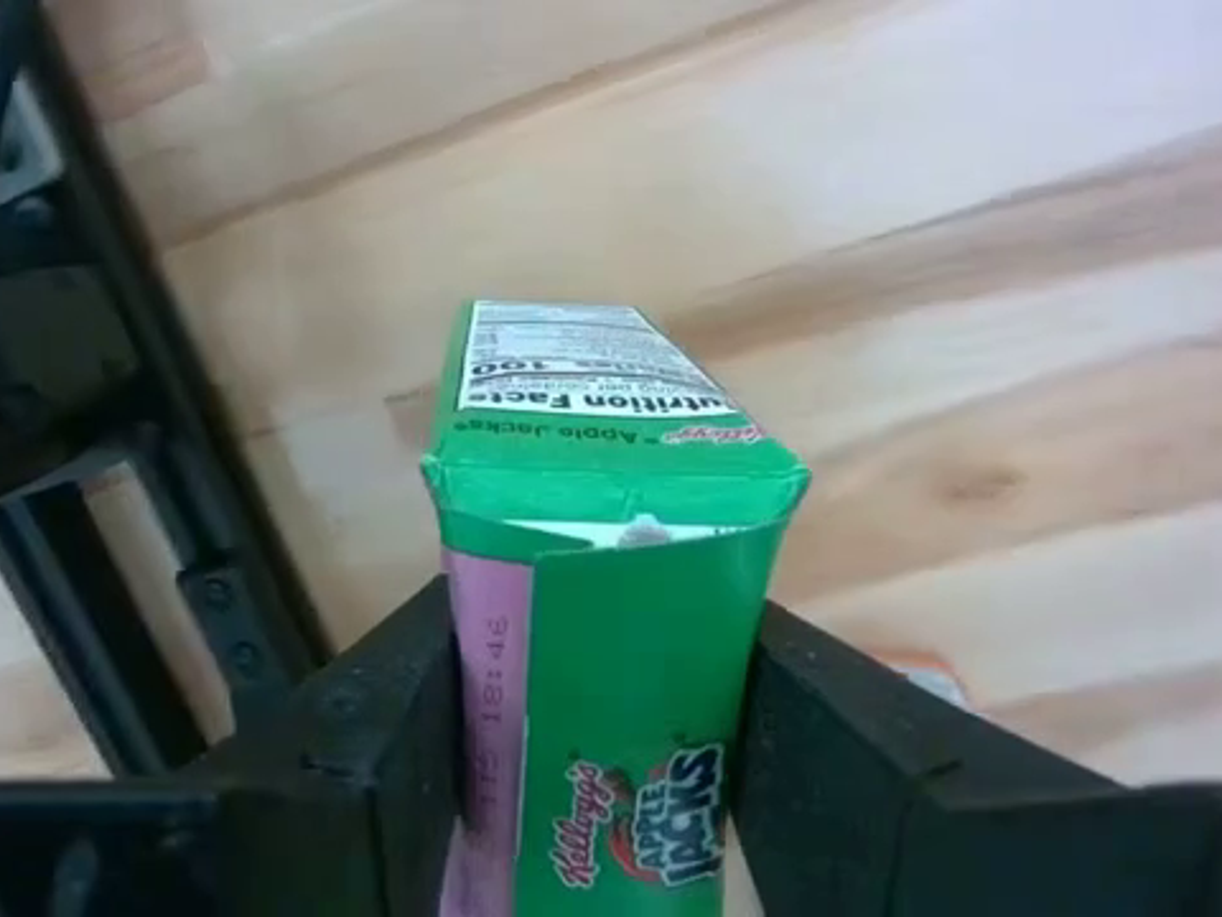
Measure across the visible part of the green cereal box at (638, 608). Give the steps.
Physical size ≈ 3.0 cm
Endpoints: (454, 608), (762, 608)
Size in pixels = 762 - 454 = 308 px
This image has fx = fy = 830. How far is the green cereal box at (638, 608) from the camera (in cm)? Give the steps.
Depth = focal length · physical size / size in pixels = 830 · 3.0 / 308 = 8.1 cm
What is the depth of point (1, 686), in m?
0.25
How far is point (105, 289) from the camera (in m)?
0.19
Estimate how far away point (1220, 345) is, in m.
0.19
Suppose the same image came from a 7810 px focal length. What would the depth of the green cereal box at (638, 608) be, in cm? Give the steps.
Depth = focal length · physical size / size in pixels = 7810 · 3.0 / 308 = 76.1 cm
